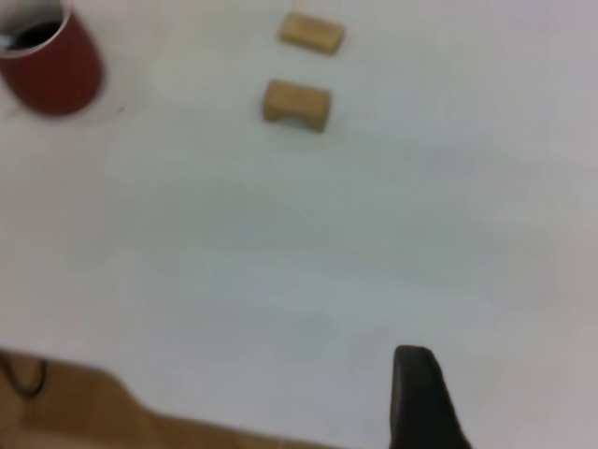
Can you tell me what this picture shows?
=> It shows a white table seen from above, with two small wooden blocks and a dark red cup near the top and a black gripper finger at the bottom.
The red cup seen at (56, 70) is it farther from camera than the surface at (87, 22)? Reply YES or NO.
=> NO
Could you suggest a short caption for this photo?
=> A gripper's view of a pale tabletop with a few small objects on it.
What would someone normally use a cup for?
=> A cup is normally used for holding drinks.
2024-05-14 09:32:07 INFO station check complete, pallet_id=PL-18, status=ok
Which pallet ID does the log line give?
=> PL-18
